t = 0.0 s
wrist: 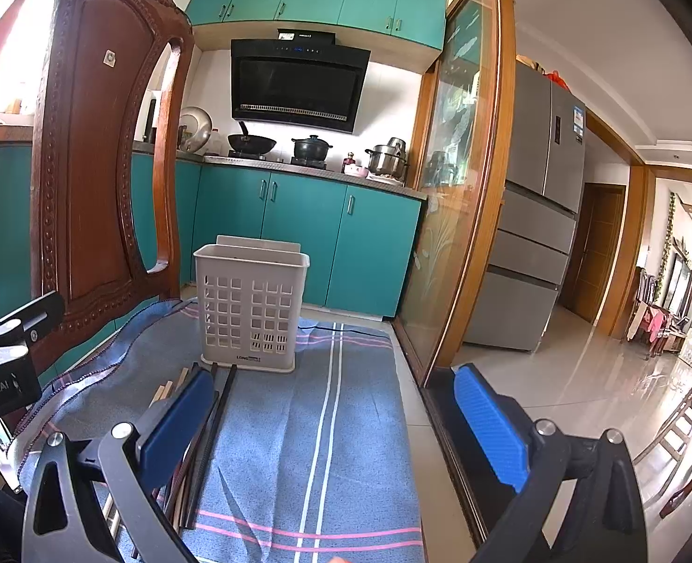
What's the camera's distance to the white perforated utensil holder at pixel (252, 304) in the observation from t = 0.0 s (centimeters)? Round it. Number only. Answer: 36
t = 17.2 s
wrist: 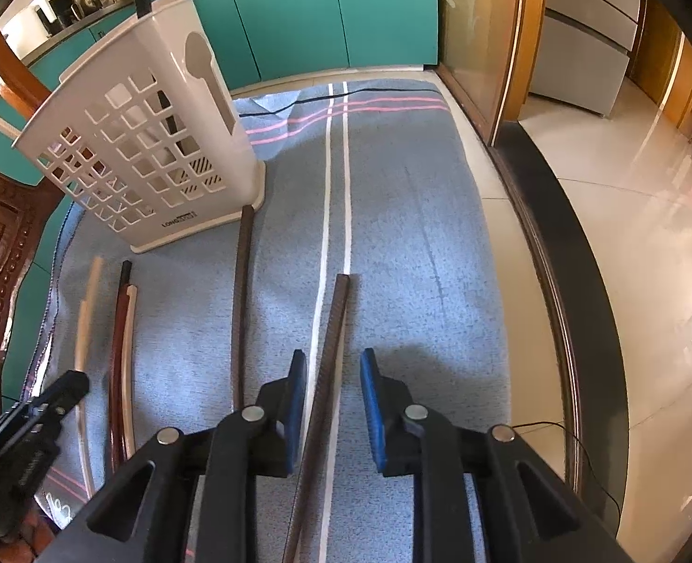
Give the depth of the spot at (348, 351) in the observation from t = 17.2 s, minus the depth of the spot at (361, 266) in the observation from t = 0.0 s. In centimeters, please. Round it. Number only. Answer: -150
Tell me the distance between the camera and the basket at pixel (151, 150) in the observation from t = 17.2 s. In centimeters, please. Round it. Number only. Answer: 15
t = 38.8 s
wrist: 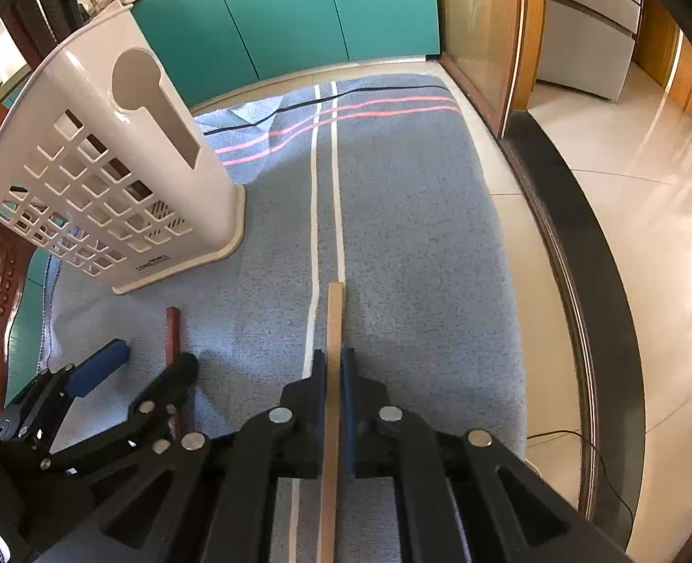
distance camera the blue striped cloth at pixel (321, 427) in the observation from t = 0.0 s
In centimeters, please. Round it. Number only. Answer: 30
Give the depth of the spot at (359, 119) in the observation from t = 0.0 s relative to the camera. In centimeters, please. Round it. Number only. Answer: 186
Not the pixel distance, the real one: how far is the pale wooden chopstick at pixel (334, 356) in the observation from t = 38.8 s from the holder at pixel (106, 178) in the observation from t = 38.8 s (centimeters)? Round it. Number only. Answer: 15
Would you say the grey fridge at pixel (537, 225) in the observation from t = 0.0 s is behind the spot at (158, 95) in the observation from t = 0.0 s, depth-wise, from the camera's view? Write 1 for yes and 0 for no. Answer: 1
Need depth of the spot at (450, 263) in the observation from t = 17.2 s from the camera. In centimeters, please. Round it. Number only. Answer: 16
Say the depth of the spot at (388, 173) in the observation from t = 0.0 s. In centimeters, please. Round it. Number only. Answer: 183
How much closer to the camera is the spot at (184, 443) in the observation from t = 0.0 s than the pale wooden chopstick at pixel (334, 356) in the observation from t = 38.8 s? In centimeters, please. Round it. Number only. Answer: 5
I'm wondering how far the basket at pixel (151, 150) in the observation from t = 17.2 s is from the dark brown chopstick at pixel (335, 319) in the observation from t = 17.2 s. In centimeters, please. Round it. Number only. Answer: 17
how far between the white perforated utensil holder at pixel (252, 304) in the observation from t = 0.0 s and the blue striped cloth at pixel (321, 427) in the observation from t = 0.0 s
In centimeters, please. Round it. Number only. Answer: 17
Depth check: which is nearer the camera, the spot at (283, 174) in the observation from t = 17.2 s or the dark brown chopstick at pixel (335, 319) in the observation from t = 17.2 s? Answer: dark brown chopstick at pixel (335, 319) in the observation from t = 17.2 s
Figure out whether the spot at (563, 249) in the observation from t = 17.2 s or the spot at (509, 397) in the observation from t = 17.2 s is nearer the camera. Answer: spot at (509, 397) in the observation from t = 17.2 s
